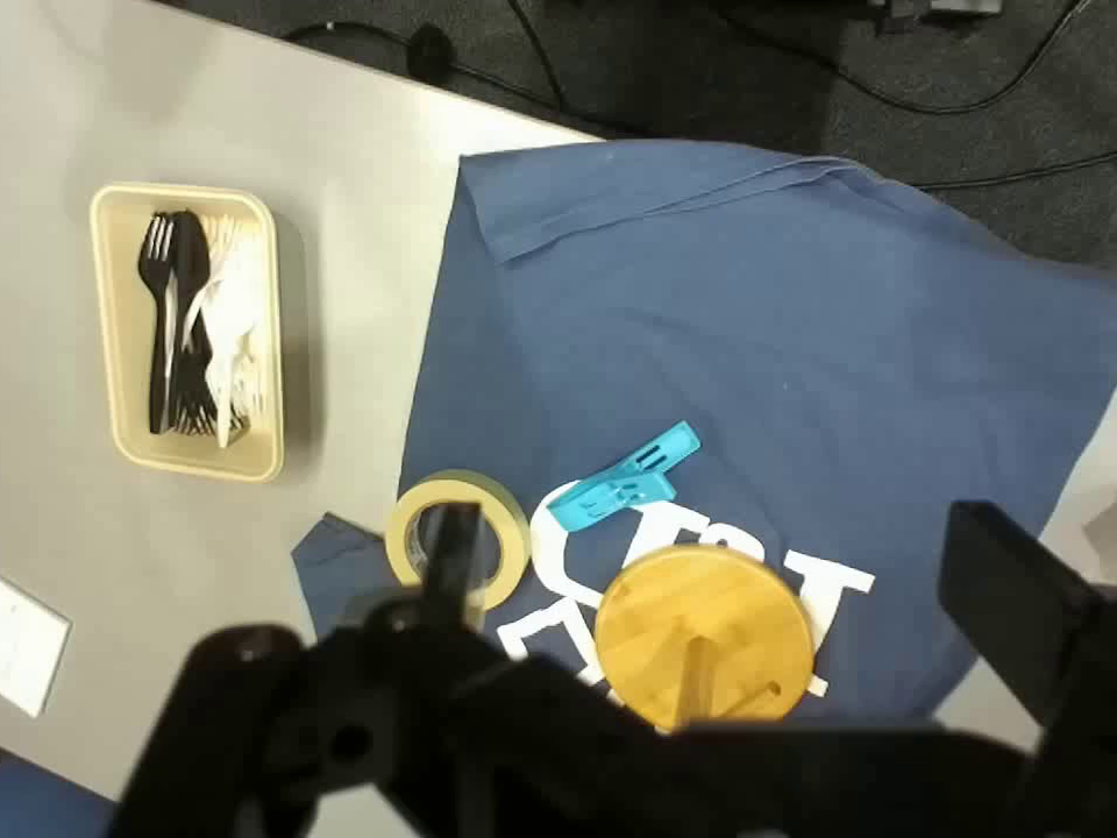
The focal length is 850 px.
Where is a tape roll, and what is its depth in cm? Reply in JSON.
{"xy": [459, 541], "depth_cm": 13.8}
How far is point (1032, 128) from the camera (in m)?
1.159
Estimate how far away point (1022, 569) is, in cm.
13.2
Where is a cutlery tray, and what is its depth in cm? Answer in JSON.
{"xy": [187, 453], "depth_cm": 70.3}
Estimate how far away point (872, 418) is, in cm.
57.7
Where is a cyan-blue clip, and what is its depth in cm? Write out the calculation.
Location: (620, 480)
Edges: (562, 526), (699, 447)
Size in pixels = √((699 − 562)² + (526 − 447)²) = 158 px
True size ≈ 12.2 cm
Distance from the camera = focal length × true size ÷ size in pixels = 850 × 12.2 ÷ 158 = 65.6 cm
